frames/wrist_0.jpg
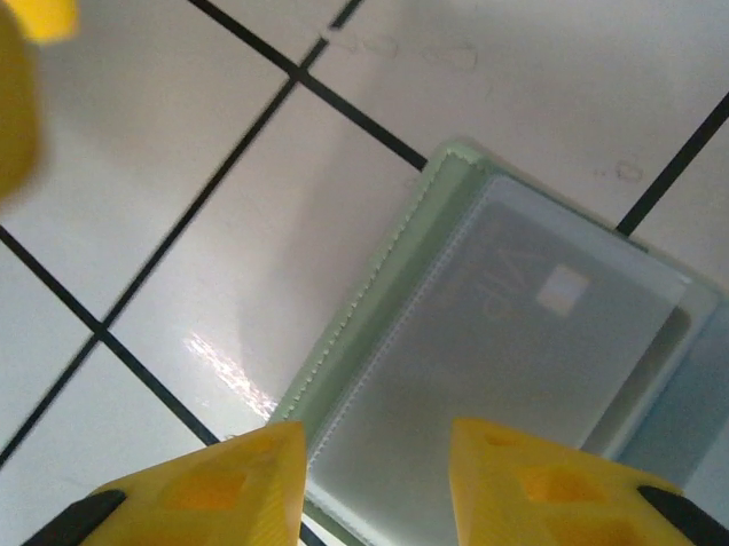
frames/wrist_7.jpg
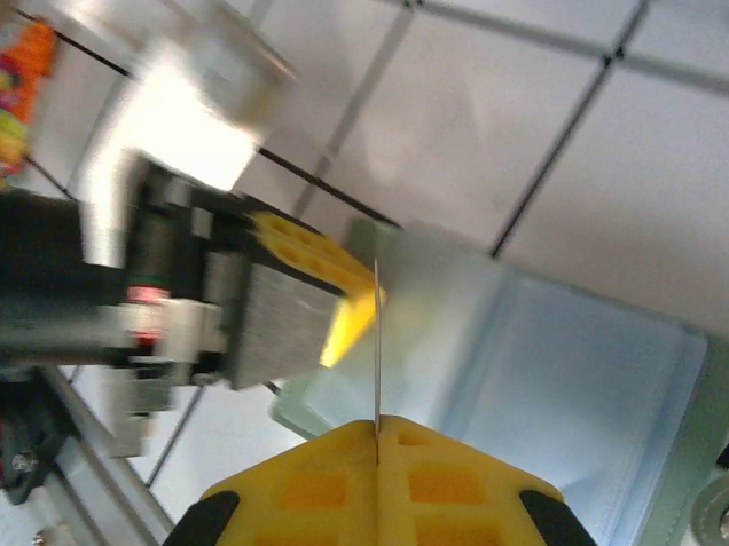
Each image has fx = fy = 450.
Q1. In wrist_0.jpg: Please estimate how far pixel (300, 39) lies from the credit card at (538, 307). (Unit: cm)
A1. roughly 10.3 cm

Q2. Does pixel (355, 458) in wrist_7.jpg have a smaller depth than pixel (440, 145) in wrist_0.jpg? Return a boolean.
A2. true

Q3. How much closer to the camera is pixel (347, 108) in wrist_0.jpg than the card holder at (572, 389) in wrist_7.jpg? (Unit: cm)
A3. 2.4 cm

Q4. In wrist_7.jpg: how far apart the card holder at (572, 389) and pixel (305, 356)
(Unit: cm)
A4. roughly 9.5 cm

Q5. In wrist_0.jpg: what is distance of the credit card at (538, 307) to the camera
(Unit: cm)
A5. roughly 10.8 cm

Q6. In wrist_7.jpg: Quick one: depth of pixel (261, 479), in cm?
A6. roughly 6.7 cm

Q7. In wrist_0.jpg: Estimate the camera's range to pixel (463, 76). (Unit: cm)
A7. roughly 12.6 cm

